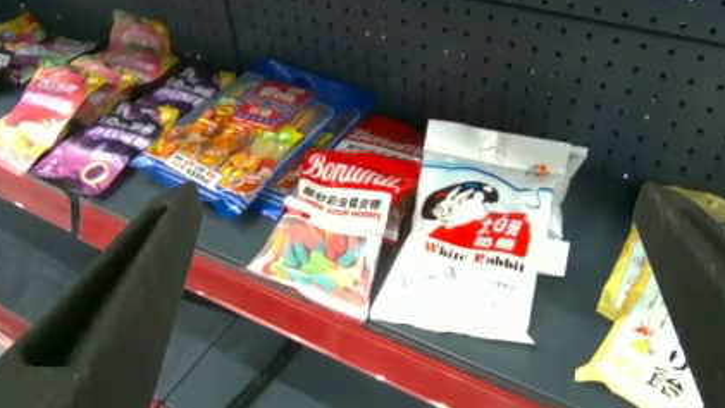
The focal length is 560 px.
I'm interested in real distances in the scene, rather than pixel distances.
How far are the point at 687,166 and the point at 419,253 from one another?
0.984 feet

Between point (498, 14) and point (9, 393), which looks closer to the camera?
point (9, 393)

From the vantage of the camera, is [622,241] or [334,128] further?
[334,128]

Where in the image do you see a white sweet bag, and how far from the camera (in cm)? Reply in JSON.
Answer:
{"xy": [486, 231], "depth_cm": 51.5}

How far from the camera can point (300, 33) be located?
2.355 ft

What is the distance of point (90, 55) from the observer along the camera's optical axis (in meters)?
0.847

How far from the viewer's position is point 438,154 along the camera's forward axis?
1.908 feet

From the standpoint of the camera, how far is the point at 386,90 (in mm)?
706

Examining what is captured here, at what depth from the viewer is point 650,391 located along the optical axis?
1.384 feet

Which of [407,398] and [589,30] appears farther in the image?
[407,398]

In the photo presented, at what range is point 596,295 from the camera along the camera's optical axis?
0.507 metres

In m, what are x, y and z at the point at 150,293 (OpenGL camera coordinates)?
(-0.036, -0.016, -0.098)

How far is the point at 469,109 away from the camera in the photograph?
66.4 cm

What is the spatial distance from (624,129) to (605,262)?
0.148m

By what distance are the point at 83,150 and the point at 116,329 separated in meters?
0.662

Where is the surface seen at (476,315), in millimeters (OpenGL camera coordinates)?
(98, -96, -481)

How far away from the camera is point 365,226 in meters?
0.534

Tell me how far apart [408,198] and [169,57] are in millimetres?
487
